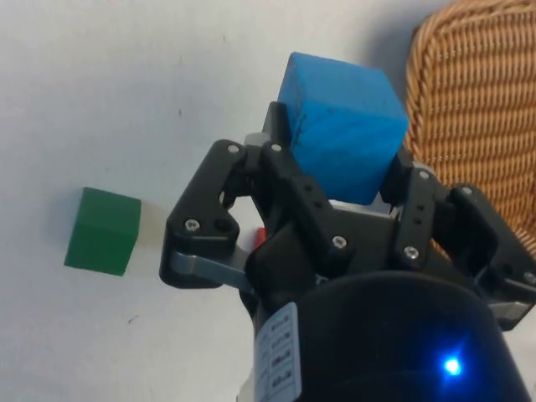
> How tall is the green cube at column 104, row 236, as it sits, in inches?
2.0
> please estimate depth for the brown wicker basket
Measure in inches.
16.8
